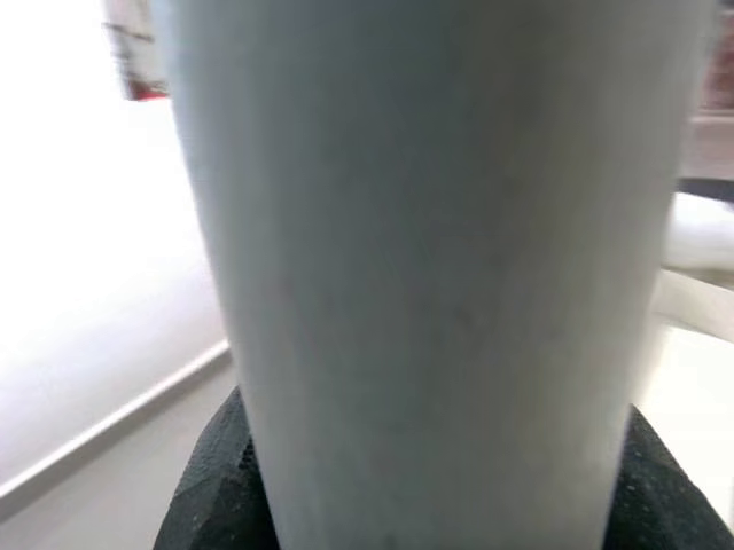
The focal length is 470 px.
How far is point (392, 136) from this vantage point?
0.036 meters

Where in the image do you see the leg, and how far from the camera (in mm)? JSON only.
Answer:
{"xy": [435, 262], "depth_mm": 40}

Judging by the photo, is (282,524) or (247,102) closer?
(247,102)

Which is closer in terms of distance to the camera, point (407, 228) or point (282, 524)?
point (407, 228)

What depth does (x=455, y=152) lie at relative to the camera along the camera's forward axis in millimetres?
36

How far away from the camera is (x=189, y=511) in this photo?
5.8 cm

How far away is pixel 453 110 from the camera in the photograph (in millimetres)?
35

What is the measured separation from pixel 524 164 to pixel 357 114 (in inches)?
0.54

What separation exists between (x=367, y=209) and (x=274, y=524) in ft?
0.153

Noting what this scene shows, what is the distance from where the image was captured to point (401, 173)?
0.037 m

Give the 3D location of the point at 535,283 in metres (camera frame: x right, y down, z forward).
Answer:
(0.015, 0.001, 0.041)

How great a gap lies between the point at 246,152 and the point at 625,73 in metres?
0.031

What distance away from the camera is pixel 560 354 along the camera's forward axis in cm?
4.6

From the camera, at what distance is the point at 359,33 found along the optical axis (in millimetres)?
33

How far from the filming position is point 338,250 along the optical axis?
1.60 inches

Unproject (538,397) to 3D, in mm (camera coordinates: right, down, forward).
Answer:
(18, 13, 48)
